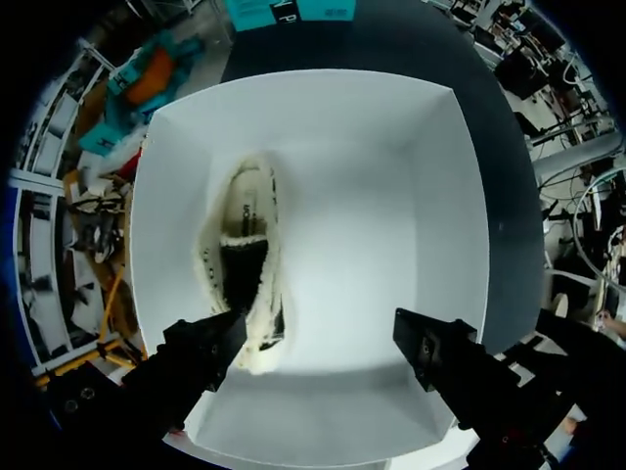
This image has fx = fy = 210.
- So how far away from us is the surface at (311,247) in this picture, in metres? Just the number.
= 0.261
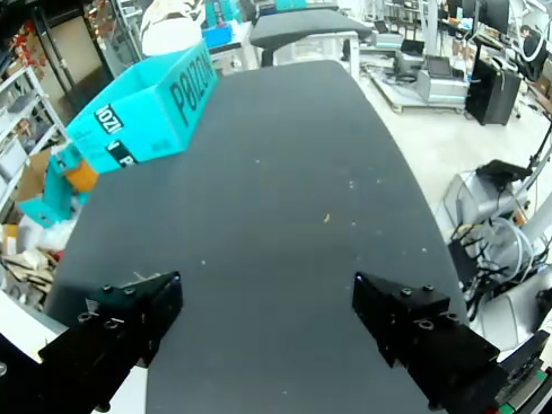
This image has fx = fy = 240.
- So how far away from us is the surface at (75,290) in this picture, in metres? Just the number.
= 0.293
